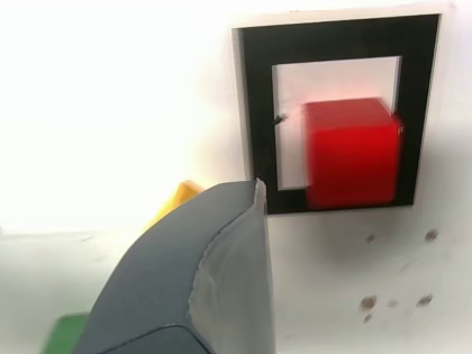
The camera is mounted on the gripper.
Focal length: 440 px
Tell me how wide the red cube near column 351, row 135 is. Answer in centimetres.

Approx. 4.2 centimetres

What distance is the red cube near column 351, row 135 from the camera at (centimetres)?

Approx. 19.5 centimetres

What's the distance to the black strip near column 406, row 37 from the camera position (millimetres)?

Approx. 212 millimetres

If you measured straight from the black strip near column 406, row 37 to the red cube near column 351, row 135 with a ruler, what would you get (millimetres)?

Approx. 62 millimetres

